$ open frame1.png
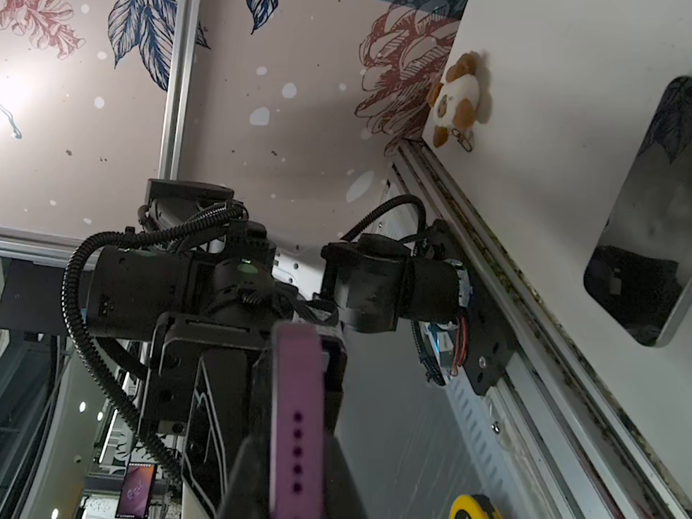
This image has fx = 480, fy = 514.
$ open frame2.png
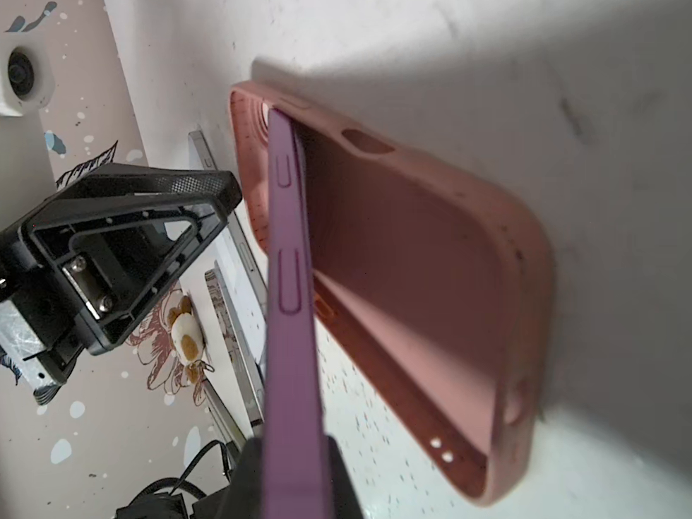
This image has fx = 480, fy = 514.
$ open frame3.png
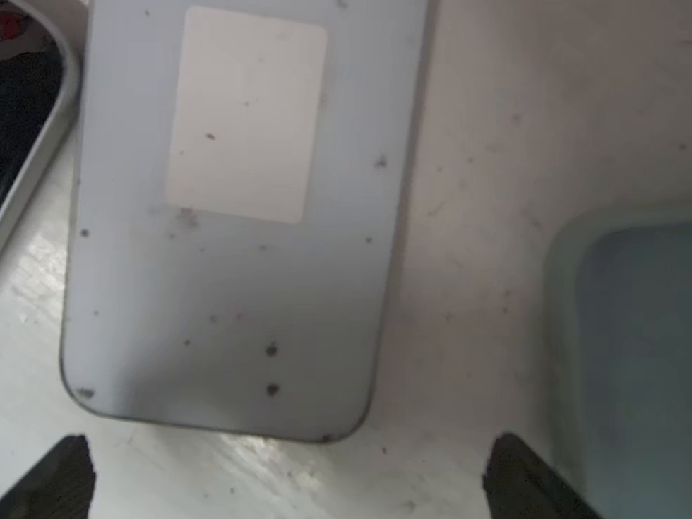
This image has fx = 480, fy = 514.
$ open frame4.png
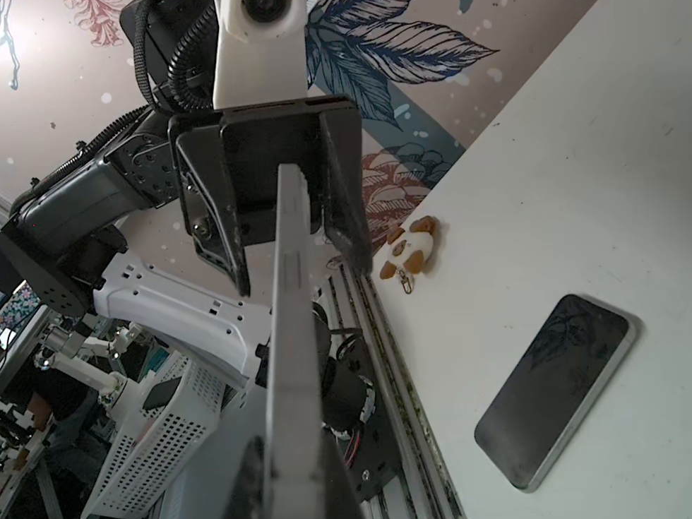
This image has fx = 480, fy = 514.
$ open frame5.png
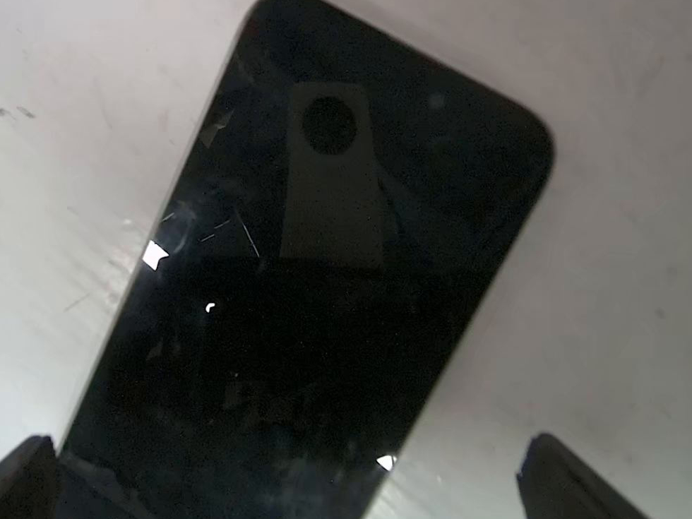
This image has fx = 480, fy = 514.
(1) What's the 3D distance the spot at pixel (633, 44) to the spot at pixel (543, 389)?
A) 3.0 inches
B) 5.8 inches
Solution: A)
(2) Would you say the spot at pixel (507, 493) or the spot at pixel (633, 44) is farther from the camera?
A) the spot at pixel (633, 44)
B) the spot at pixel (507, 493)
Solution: B)
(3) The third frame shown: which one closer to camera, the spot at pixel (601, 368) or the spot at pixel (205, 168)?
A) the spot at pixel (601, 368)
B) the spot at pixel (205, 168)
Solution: B)
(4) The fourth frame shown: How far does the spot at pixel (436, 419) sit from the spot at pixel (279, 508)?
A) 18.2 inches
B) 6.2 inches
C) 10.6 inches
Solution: A)
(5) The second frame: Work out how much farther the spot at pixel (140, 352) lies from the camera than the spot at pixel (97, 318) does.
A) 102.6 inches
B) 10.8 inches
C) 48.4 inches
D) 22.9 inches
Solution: D)
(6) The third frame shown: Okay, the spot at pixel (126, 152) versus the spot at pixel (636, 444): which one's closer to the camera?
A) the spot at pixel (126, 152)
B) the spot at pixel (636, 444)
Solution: A)
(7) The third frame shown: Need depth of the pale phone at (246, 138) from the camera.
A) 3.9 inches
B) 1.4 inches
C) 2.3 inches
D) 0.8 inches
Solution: A)
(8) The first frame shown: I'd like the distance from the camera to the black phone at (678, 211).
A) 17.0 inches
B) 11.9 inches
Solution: B)
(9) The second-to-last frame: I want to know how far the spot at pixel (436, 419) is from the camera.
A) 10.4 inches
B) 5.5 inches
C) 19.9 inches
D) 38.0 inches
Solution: C)
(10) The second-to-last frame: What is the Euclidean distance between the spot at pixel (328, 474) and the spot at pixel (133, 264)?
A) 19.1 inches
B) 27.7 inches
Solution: A)
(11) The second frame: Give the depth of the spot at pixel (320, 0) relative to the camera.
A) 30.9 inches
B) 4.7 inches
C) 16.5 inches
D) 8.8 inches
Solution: B)
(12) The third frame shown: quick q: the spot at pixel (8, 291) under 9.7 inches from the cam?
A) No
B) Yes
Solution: B)
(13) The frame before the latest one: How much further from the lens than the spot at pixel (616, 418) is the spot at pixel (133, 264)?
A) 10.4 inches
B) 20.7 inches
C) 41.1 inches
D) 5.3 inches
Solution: D)
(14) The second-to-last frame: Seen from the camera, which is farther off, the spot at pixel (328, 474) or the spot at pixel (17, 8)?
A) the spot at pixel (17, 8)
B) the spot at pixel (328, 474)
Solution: A)
